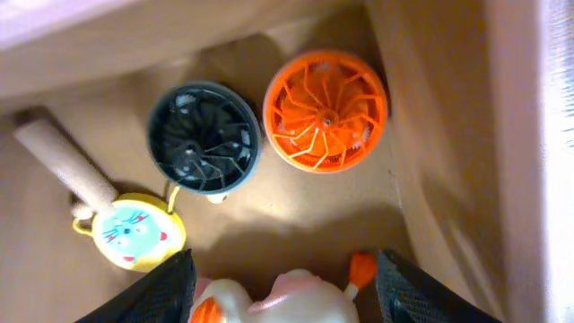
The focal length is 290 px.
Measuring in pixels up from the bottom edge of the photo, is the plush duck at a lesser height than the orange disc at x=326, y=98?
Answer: yes
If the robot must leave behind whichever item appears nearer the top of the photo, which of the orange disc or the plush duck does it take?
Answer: the plush duck
